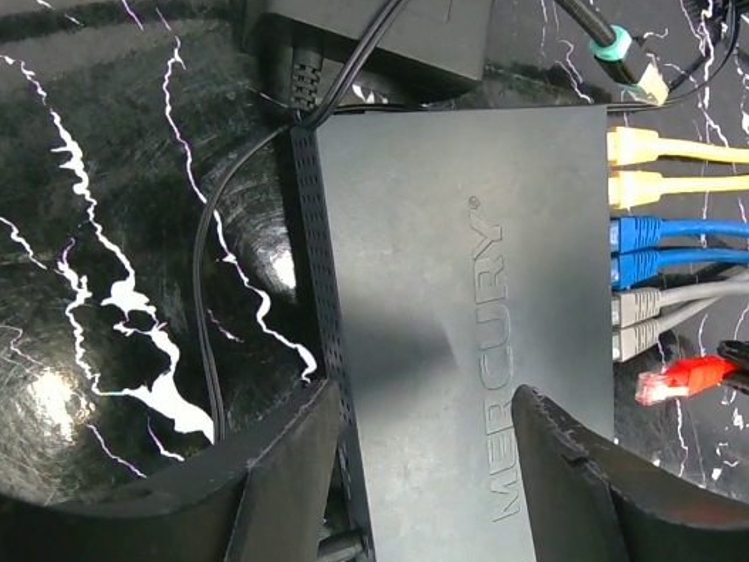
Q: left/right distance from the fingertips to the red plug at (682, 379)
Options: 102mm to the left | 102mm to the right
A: 102mm to the right
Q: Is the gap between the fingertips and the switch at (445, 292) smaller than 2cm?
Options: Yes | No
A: No
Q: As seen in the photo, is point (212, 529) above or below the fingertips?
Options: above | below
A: below
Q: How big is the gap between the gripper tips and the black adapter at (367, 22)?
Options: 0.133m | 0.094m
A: 0.094m
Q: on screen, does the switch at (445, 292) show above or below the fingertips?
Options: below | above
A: above
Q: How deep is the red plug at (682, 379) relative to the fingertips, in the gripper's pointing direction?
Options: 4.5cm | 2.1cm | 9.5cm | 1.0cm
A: 4.5cm
